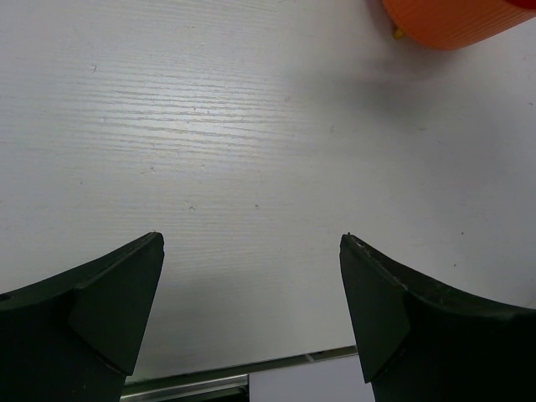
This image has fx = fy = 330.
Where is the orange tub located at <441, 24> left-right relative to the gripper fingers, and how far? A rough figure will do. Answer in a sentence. In the left-right direction, the orange tub located at <441, 24> is displaced from the claw by 16 cm right.
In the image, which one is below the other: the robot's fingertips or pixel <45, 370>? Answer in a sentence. In the image, pixel <45, 370> is below the robot's fingertips.
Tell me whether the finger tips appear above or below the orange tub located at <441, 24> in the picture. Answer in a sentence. The finger tips appear below the orange tub located at <441, 24> in the picture.
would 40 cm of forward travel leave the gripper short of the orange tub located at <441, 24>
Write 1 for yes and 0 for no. 0
